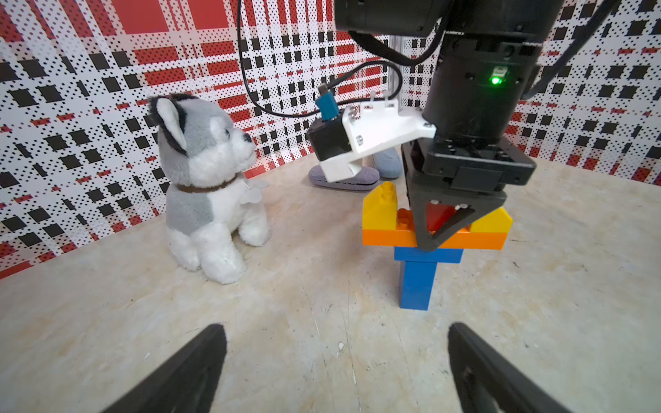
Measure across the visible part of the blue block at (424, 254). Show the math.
True size ≈ 6.3 cm
Opposite edges: (394, 254), (461, 256)
Apparent size = √((461 − 394)² + (256 − 254)²) = 67 px
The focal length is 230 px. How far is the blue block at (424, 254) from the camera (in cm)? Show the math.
Distance from the camera = focal length × true size ÷ apparent size = 230 × 6.3 ÷ 67 = 21.6 cm
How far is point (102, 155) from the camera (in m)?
0.436
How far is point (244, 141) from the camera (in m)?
0.317
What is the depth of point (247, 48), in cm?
52.7
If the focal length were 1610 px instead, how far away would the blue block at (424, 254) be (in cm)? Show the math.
Distance from the camera = focal length × true size ÷ apparent size = 1610 × 6.3 ÷ 67 = 151.4 cm
